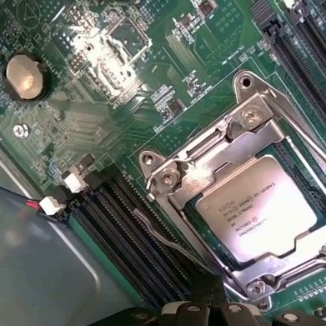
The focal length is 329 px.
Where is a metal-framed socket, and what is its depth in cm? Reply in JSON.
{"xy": [165, 178], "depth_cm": 15.4}
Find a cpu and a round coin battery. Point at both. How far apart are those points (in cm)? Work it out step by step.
Cpu: at (261, 208), depth: about 14.6 cm
Round coin battery: at (26, 76), depth: about 15.4 cm
Offset in the image plane: about 12.5 cm
Depth offset = 15.4 - 14.6 = 0.8 cm
Total distance = sqrt(offset in the image plane^2 + depth offset^2) = sqrt(12.5^2 + 0.8^2) = 12.5 cm
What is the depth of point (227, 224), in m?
0.152
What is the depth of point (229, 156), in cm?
14.1
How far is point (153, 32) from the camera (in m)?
0.139
